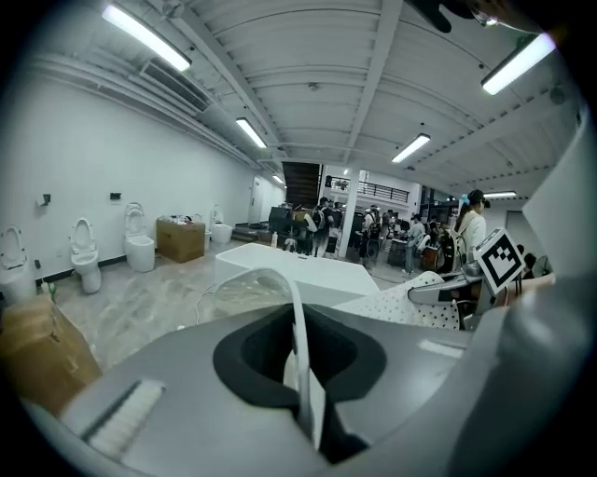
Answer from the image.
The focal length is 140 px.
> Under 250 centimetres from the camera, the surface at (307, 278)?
yes
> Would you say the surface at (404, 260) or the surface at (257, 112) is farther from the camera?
the surface at (404, 260)
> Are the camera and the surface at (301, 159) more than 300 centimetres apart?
yes
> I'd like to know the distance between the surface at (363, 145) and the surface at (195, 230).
around 403 centimetres
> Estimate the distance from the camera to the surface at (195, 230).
around 220 centimetres
